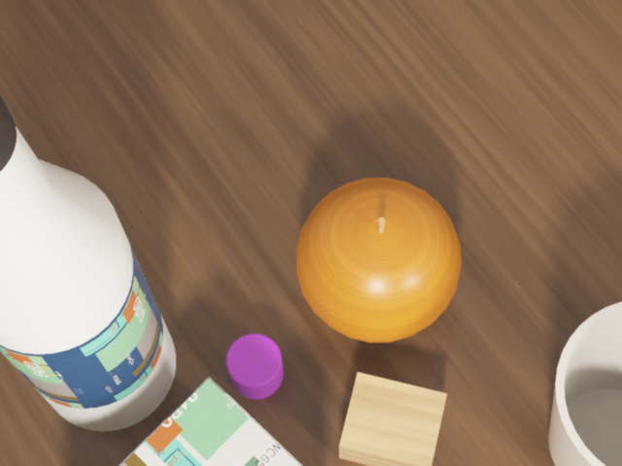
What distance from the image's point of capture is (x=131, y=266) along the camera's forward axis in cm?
39.8

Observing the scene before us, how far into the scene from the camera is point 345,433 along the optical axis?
466mm

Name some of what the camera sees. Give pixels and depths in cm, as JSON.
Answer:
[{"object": "cylinder", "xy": [255, 366], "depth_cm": 48.1}]

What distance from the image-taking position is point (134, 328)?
41.8cm

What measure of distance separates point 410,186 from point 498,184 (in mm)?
74

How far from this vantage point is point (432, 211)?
0.470 metres

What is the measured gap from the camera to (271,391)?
1.622 feet

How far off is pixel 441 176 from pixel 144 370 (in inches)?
6.85

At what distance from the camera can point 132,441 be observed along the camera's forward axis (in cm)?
49.2

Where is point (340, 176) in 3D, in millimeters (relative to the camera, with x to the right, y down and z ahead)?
(14, -27, 540)

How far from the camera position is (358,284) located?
1.495 ft

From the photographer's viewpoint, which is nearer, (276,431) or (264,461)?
(264,461)

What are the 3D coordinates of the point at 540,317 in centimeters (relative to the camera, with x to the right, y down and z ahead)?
(10.3, 3.8, 51.0)

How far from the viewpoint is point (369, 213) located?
46.2 cm

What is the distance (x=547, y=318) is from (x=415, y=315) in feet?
0.257

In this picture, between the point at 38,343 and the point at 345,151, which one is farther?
the point at 345,151

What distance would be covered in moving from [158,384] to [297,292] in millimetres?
78

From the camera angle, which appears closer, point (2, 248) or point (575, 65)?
point (2, 248)
